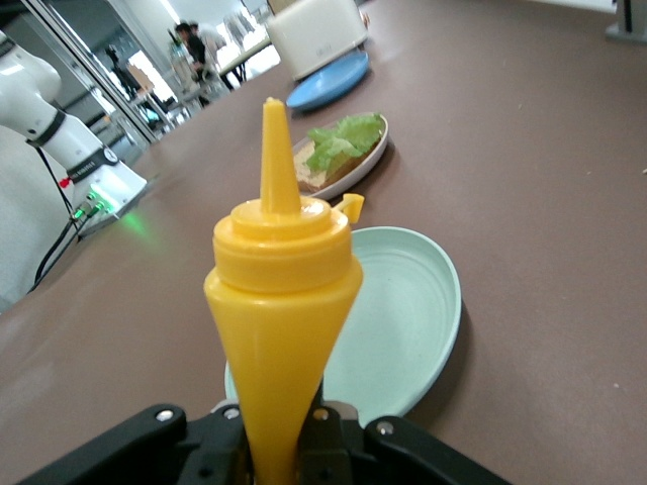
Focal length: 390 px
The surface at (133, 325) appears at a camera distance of 51.5 centimetres.
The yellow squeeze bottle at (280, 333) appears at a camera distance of 9.1 centimetres.
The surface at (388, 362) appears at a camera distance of 26.9 centimetres.
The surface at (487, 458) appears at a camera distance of 20.3 centimetres.
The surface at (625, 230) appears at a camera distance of 25.7 centimetres.
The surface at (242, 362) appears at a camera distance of 9.6 centimetres.
